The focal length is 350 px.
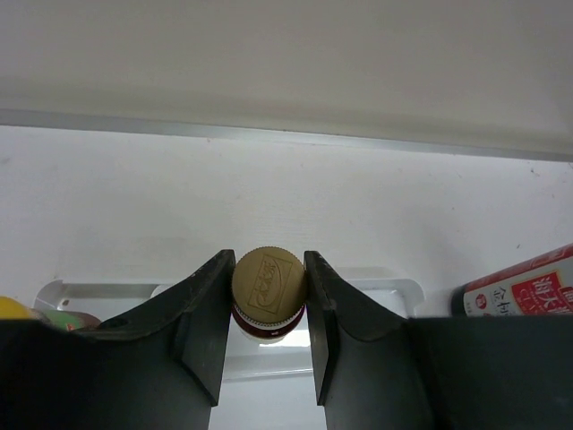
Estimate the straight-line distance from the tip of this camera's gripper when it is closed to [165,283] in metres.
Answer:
0.21

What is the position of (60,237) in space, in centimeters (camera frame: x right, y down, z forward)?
(-21.6, 1.8, 34.1)

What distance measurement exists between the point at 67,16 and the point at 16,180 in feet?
0.56

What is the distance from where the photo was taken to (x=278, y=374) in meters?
0.32

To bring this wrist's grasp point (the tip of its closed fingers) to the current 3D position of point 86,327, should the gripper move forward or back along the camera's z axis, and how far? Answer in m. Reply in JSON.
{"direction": "forward", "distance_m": 0.057}

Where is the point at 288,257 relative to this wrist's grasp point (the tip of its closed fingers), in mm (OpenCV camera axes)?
(8, -3, -21)

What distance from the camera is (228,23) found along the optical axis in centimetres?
32.6

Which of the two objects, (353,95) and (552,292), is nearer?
(552,292)

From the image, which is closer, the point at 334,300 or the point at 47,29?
the point at 334,300

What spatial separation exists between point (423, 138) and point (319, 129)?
15.8 centimetres

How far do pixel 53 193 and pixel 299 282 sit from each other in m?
0.34

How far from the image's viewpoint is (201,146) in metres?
0.42

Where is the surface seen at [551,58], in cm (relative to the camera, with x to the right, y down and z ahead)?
(29.9, -17.8, 38.2)

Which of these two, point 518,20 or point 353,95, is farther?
point 353,95

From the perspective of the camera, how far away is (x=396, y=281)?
1.193 feet

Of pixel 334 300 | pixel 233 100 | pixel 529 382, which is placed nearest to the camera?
pixel 529 382

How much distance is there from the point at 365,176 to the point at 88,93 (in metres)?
0.35

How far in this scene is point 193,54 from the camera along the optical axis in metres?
0.36

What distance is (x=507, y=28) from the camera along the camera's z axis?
1.130ft

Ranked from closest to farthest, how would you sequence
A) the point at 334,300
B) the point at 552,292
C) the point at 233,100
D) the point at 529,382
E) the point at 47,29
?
the point at 529,382
the point at 334,300
the point at 552,292
the point at 47,29
the point at 233,100

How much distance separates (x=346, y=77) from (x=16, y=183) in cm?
37.0

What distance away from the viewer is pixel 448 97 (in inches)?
16.89

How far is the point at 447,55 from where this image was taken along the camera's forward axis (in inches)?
14.61

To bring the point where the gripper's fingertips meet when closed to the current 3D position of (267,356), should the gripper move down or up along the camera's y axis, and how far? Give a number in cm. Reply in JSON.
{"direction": "down", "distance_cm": 11.2}

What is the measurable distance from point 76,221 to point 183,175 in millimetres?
119

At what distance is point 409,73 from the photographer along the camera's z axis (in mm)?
392

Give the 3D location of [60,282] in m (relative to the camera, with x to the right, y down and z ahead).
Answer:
(-0.182, 0.052, 0.286)
